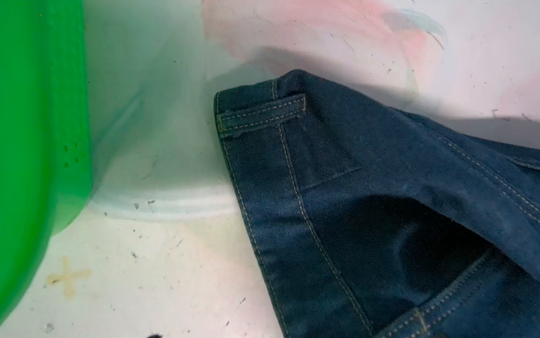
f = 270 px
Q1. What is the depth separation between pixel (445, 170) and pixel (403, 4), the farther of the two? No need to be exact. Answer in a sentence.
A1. Pixel (403, 4) is more remote from the camera than pixel (445, 170) by 0.06 metres.

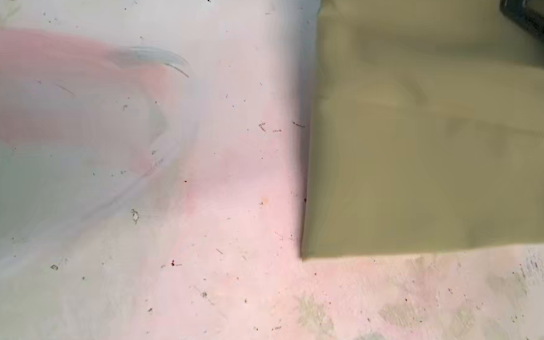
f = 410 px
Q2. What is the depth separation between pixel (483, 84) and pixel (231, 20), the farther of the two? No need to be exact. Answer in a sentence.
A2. Pixel (231, 20) is more remote from the camera than pixel (483, 84) by 0.10 metres.

